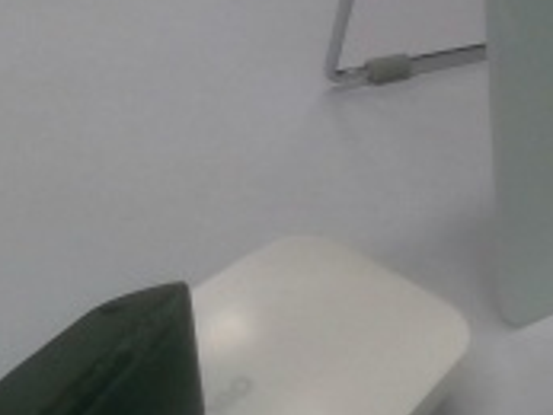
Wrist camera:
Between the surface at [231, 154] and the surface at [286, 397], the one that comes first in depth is the surface at [286, 397].
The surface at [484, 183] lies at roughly 25.5 cm from the camera.
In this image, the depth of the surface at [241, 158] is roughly 26.8 cm.
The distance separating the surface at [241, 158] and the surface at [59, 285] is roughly 8.0 cm.
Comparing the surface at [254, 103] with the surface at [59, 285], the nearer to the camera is the surface at [59, 285].
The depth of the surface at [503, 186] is 18.2 cm.
